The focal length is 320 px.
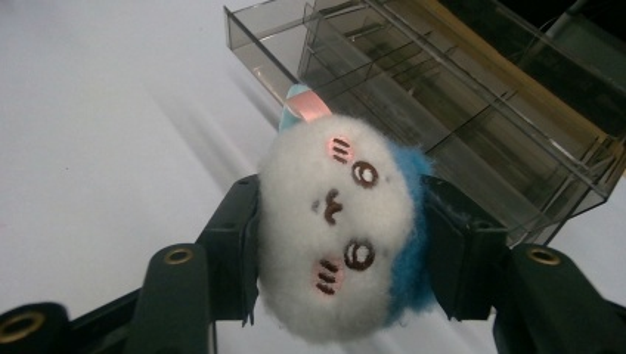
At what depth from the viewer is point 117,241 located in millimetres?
201

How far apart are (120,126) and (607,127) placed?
0.379 metres

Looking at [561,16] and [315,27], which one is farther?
[561,16]

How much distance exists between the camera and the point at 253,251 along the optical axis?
0.233 feet

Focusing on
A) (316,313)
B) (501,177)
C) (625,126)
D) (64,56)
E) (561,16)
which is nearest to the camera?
(316,313)

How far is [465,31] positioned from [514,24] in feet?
0.132

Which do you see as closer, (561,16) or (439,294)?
(439,294)

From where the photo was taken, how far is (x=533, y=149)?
0.187m

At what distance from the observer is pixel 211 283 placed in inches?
2.66

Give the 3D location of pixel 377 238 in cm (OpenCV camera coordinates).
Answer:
(1.4, 1.3, 6.7)

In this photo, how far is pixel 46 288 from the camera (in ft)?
0.591

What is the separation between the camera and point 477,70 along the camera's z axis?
30.4 centimetres

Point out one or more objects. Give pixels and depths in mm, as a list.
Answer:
- white plush toy (335, 224): 66 mm

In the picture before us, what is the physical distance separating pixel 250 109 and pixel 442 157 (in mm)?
164

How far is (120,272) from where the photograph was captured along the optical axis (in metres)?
0.192

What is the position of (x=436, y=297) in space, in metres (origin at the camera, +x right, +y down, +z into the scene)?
(0.029, 0.028, 0.075)

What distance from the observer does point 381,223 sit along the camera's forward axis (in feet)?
0.222

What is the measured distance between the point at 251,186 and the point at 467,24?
0.992ft
